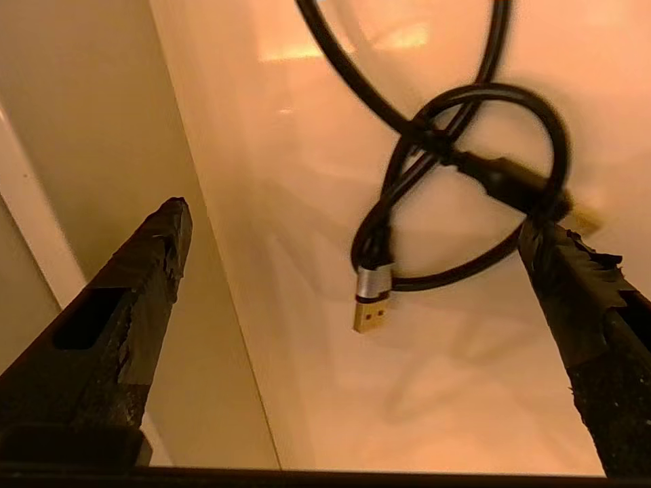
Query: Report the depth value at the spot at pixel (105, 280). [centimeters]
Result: 9.0
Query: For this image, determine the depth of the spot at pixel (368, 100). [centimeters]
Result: 13.0
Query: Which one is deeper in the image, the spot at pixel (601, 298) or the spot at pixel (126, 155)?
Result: spot at pixel (126, 155)
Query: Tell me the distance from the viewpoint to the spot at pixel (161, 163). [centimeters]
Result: 14.5
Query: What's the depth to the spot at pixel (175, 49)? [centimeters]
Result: 14.2
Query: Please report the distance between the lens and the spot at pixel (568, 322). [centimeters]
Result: 10.5
